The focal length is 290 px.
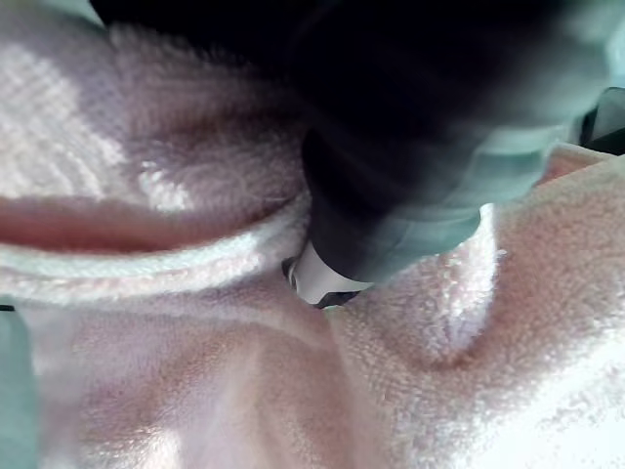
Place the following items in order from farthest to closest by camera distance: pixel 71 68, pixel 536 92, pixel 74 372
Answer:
pixel 74 372, pixel 71 68, pixel 536 92

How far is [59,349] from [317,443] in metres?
0.110

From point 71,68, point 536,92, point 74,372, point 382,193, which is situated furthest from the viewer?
point 74,372

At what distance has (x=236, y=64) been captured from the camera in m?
0.091

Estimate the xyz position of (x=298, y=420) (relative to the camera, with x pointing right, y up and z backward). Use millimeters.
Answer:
(-9, -70, -116)

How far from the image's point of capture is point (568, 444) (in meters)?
0.088

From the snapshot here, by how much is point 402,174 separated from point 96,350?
0.441 feet

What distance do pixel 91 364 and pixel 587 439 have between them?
0.177m

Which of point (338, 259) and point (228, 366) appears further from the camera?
point (228, 366)

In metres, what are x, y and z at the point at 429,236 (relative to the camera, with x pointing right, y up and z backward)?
(0.028, 0.002, -0.076)

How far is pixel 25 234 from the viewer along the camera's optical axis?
0.098 m

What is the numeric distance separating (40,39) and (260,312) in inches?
4.36

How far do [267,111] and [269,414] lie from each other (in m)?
0.114

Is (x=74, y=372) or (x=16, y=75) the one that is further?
(x=74, y=372)

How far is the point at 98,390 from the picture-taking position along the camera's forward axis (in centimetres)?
11.7

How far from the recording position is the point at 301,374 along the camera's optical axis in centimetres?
11.9

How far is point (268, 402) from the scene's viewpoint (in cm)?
11.9

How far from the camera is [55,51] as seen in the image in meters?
0.088

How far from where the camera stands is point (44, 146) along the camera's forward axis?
0.095m

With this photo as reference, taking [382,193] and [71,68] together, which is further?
[71,68]

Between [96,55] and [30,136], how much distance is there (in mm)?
34

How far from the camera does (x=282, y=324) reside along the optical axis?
0.117 m

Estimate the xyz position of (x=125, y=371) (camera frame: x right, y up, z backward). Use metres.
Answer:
(-0.078, -0.051, -0.118)
